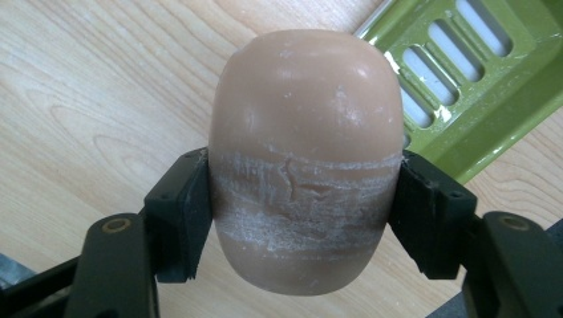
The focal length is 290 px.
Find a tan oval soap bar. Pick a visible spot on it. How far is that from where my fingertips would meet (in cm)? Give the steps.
Where the fingertips would meet: pixel (303, 180), depth ≈ 11.2 cm
Tan oval soap bar: pixel (306, 138), depth ≈ 7.4 cm
Forward = object depth - fingertip depth = 7.4 - 11.2 = -3.8 cm
Right of the fingertips ≈ -0.2 cm
Down from the fingertips ≈ -1.4 cm
Straight-line distance = √(forward² + right² + down²) = √((-3.8)² + (-0.2)² + (-1.4)²) = 4.1 cm
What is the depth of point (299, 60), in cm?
7.3
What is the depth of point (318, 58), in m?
0.072
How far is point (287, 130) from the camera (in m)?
0.074
